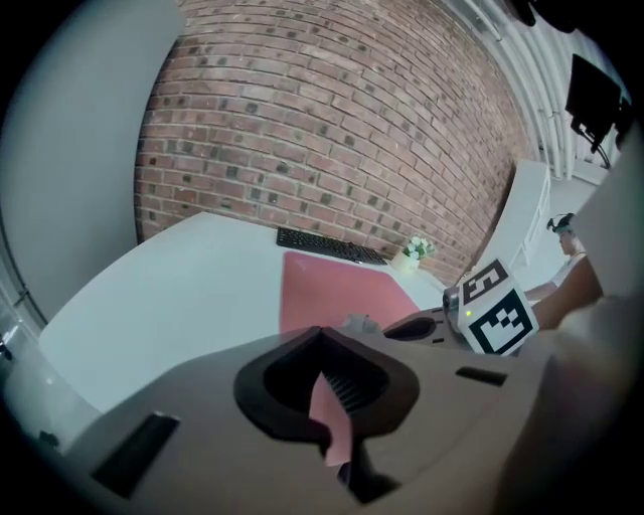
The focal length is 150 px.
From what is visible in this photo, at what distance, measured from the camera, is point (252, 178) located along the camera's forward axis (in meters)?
0.479

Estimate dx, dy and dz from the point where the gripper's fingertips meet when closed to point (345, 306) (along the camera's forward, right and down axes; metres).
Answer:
(0.198, 0.047, 0.058)

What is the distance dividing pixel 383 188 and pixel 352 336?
642 mm

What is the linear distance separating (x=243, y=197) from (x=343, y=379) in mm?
593

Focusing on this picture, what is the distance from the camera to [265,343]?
0.079 m

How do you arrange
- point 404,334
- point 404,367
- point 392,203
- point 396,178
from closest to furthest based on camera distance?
1. point 404,367
2. point 404,334
3. point 396,178
4. point 392,203

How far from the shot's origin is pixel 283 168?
0.484 metres

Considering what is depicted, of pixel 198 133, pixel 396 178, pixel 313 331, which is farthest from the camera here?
pixel 396 178

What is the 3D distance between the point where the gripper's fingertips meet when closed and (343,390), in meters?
0.048

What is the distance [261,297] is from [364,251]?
470 millimetres

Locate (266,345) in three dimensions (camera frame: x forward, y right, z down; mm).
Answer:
(76, -31, 53)

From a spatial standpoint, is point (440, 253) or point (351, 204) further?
point (440, 253)

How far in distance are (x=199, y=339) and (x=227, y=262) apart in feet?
0.613

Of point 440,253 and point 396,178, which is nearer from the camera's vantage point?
point 396,178

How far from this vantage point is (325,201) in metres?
0.568

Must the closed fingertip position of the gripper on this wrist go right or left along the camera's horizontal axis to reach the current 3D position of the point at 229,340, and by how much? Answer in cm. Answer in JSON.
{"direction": "left", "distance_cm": 12.5}

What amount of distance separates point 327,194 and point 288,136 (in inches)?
9.97

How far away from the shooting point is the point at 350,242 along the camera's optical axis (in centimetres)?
64.2

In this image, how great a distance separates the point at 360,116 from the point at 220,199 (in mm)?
602

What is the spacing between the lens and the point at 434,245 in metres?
0.792

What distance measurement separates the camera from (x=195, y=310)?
0.177 meters

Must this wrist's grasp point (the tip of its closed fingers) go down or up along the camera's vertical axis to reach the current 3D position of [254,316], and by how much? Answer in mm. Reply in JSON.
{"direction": "down", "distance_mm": 43}

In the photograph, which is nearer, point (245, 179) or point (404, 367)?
point (404, 367)

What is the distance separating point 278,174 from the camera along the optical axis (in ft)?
1.610

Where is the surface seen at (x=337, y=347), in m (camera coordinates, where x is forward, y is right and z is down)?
(0.083, 0.011, 0.057)

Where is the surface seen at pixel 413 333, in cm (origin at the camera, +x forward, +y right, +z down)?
(17.5, 12.8, 11.0)

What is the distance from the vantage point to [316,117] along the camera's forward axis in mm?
415
